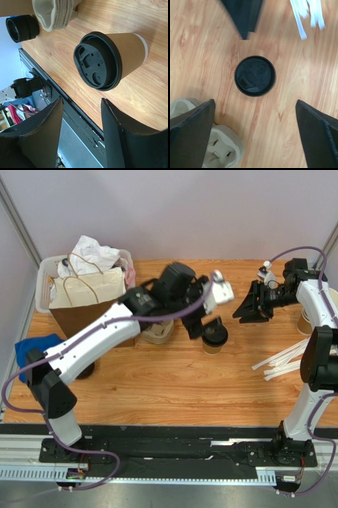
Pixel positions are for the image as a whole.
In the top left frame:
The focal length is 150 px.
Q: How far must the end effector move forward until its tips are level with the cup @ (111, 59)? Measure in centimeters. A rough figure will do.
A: The approach depth from the fingertips to the cup @ (111, 59) is about 7 centimeters.
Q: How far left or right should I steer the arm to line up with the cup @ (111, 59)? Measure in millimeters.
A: The arm's lateral step to align the jaws with the cup @ (111, 59) is 39 millimeters to the right.
